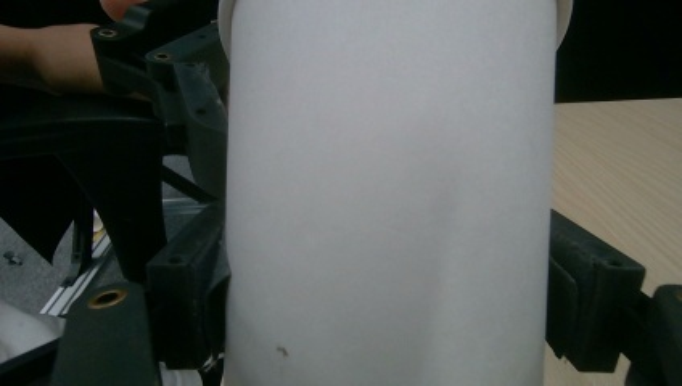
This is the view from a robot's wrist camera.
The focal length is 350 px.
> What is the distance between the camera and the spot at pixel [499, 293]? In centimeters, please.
It's about 6 centimeters away.
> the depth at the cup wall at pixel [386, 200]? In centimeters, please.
About 5 centimeters from the camera.
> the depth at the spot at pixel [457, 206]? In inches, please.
Roughly 2 inches from the viewpoint.
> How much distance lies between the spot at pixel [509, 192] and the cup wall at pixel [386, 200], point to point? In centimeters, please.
Roughly 2 centimeters.
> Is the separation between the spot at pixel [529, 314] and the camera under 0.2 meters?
Yes
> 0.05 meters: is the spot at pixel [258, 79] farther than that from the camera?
Yes
